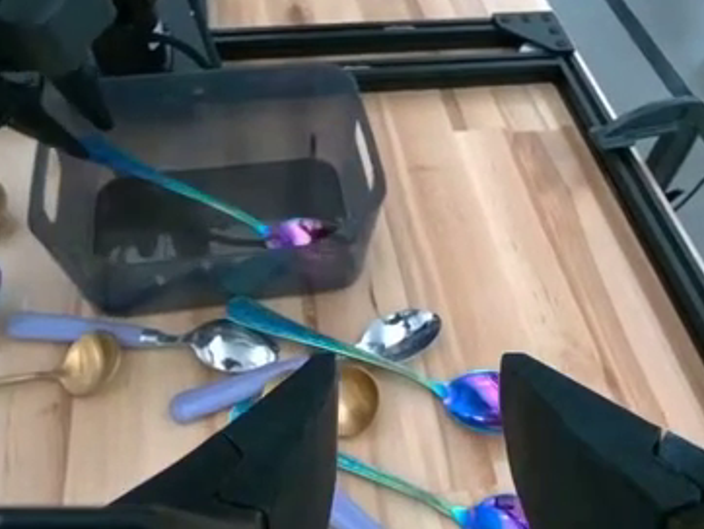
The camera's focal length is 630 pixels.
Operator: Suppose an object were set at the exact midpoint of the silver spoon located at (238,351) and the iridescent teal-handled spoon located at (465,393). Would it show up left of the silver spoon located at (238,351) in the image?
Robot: No
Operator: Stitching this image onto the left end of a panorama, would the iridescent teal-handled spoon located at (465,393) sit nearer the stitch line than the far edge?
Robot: Yes
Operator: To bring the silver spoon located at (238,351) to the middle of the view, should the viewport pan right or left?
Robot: Left
